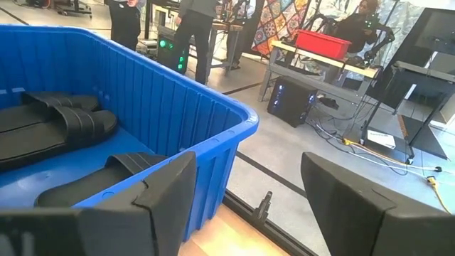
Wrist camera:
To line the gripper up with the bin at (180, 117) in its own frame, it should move 10 centimetres left and 8 centimetres down.
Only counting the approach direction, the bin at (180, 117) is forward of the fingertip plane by 33 centimetres.
